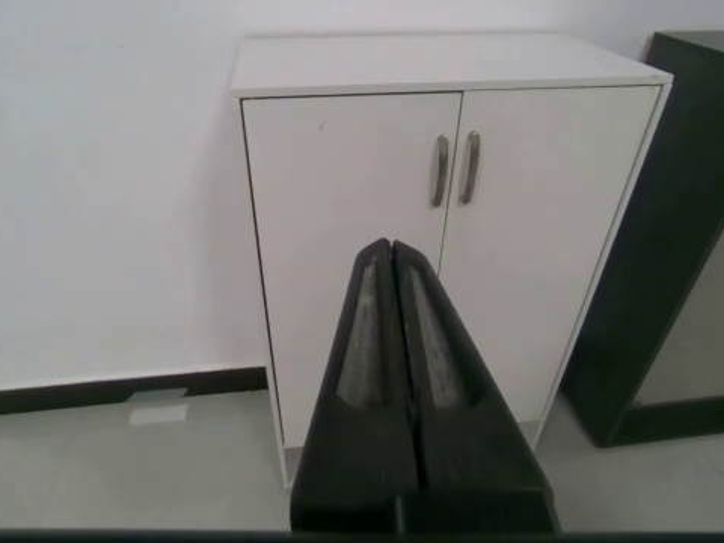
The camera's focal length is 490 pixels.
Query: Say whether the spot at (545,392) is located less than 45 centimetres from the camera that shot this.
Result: no
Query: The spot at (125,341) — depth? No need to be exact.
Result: Somewhere near 98 centimetres.
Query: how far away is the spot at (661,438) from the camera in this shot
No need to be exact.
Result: 105 centimetres or so.
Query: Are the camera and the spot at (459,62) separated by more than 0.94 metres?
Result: no
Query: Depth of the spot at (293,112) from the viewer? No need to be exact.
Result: It's about 52 centimetres away.
